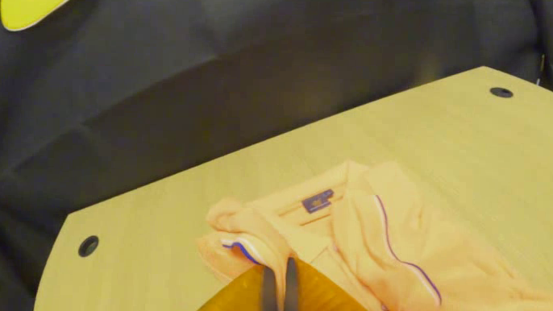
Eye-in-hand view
What distance separates the spot at pixel column 297, row 125 from the camera?
Answer: In camera coordinates, the spot at pixel column 297, row 125 has a depth of 53.5 cm.
What's the depth of the collar label located at column 317, row 201 in this frame?
Answer: The collar label located at column 317, row 201 has a depth from the camera of 30.2 cm.
Are the camera and the light wooden table located at column 488, row 150 more than 17 cm apart? Answer yes or no.
Answer: Yes.
Tell me the distance between the camera and the spot at pixel column 391, row 257.
Answer: The camera sees the spot at pixel column 391, row 257 at a depth of 18.8 cm.
What's nearer the camera in this picture, the spot at pixel column 86, row 207 or the spot at pixel column 492, row 168?
Answer: Checking the spot at pixel column 86, row 207 against the spot at pixel column 492, row 168, the one with less depth is the spot at pixel column 492, row 168.
Now find how far the light wooden table located at column 488, row 150 is from the collar label located at column 317, row 201.
Answer: The vector from the collar label located at column 317, row 201 to the light wooden table located at column 488, row 150 has a length of 26.4 cm.
Tell me the distance between the camera and the spot at pixel column 165, row 117.
Answer: Relative to the camera, the spot at pixel column 165, row 117 sits at a depth of 46.7 cm.
I'd like the distance from the camera to the spot at pixel column 85, row 138.
Answer: The z-distance from the camera to the spot at pixel column 85, row 138 is 44.3 cm.
